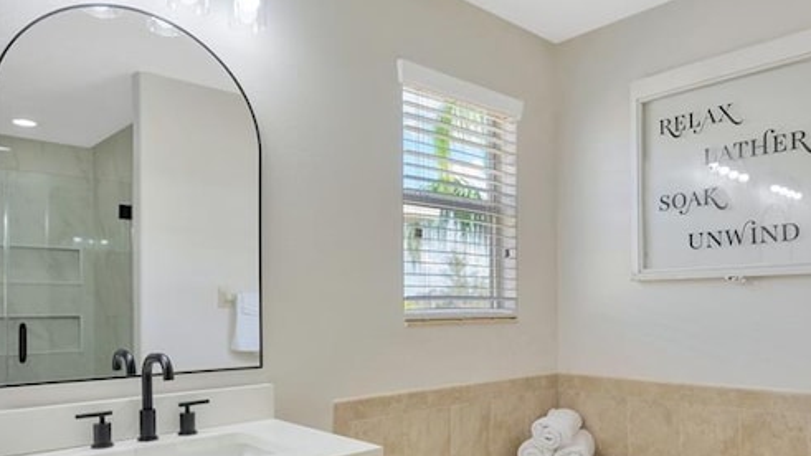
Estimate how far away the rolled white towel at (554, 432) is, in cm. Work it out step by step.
Opposite edges: (530, 429), (583, 429)
Physical size: about 22.4 cm
Apparent size = 583 - 530 = 53 px
Focal length: about 640 px
Distance = focal length * physical size / apparent size = 640 * 22.4 / 53 = 270.5 cm
